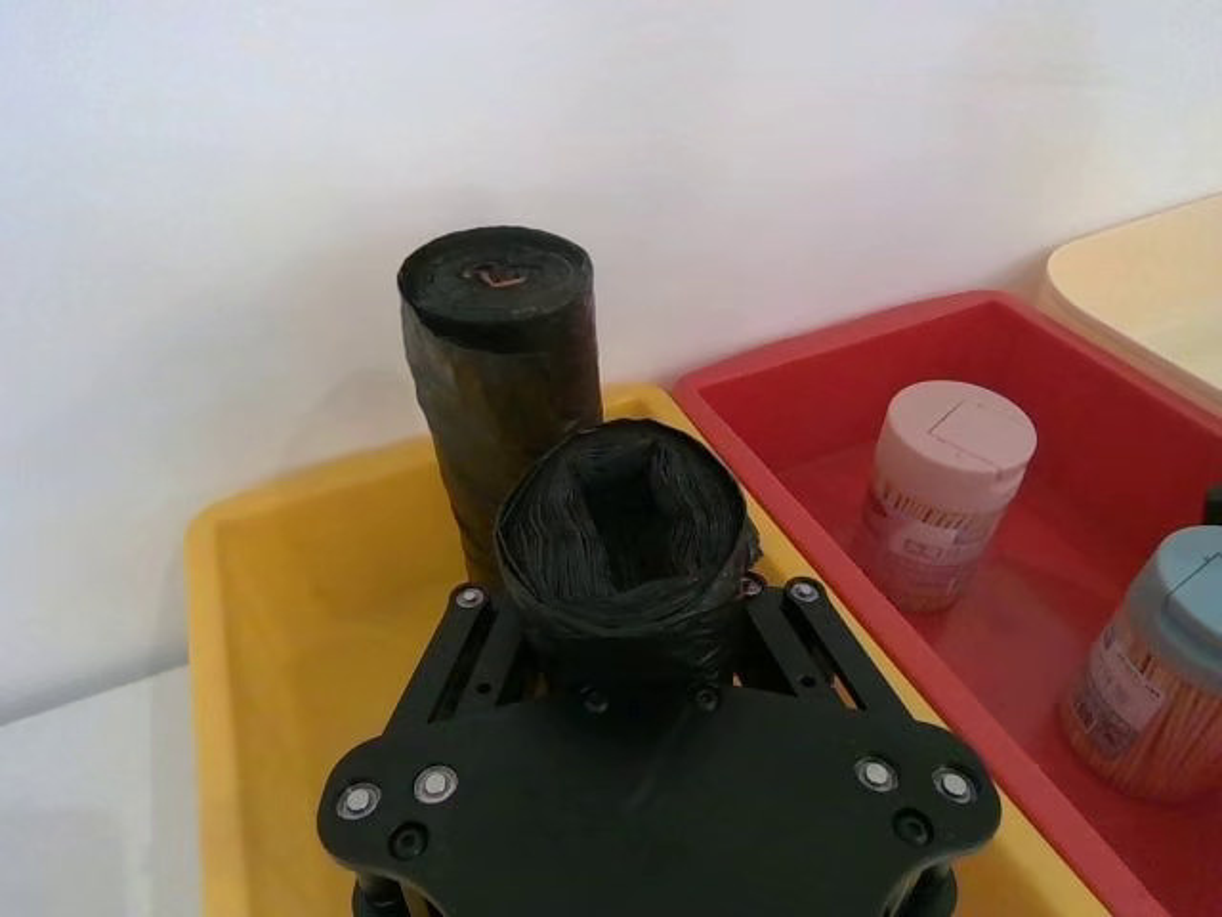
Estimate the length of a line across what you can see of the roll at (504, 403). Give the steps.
Actual size ~ 4.4 cm
Opposite edges: (425, 412), (597, 394)
Size in the image = sqrt((597 - 425)**2 + (412 - 394)**2) = 173 px
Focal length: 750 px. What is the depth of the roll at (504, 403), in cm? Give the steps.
Distance = focal length * actual size / size in the image = 750 * 4.4 / 173 = 19.1 cm
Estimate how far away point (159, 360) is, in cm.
23.1
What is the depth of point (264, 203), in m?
0.215
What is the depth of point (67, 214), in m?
0.197
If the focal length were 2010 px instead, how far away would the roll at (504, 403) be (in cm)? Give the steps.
Distance = focal length * actual size / size in the image = 2010 * 4.4 / 173 = 51.1 cm
